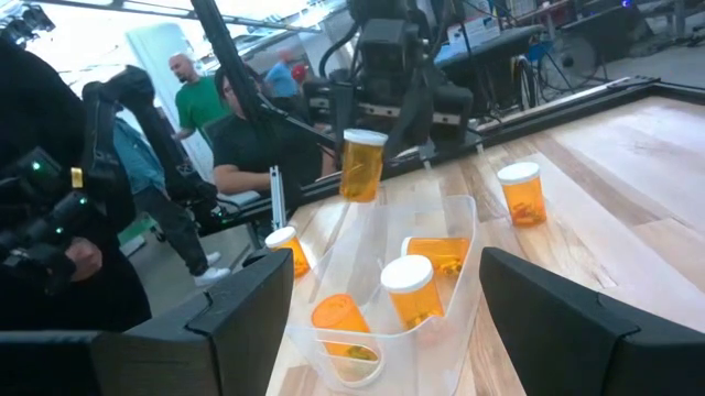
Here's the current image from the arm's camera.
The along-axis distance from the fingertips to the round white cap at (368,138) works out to 234 mm.
